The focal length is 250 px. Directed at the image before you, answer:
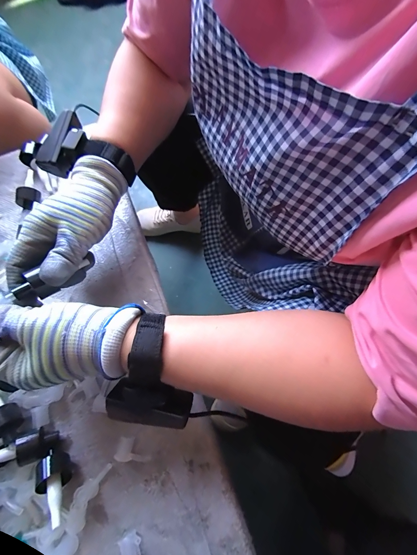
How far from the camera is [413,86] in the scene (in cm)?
11.6

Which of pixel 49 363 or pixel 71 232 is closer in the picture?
pixel 49 363

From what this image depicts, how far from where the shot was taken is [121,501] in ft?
0.833

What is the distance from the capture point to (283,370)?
0.189 m

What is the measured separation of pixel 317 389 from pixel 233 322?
8.2 centimetres

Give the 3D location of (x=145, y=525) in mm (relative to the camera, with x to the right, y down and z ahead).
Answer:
(-61, 241, 246)

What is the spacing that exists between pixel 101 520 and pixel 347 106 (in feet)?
1.278

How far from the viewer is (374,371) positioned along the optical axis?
163 mm

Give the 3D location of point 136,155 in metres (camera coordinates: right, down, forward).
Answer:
(-0.090, -0.153, 0.318)

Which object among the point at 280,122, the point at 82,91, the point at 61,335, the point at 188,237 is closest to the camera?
the point at 280,122

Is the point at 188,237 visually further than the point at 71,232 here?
Yes

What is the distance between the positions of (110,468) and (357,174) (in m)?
0.340

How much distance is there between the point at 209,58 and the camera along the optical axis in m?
0.177

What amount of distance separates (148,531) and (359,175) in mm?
352

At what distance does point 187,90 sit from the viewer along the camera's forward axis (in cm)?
35.7

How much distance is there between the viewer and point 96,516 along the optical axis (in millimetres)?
250

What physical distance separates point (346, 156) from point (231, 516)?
1.056 ft

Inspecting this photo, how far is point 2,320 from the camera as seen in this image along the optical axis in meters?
0.203

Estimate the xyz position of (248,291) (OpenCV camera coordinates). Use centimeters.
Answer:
(7.2, 2.6, 45.5)

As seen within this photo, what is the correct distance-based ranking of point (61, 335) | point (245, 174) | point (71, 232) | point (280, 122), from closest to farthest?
point (280, 122) → point (61, 335) → point (245, 174) → point (71, 232)

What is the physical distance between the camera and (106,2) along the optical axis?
1109 millimetres

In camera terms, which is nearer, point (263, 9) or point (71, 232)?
point (263, 9)

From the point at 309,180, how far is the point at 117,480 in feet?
1.089
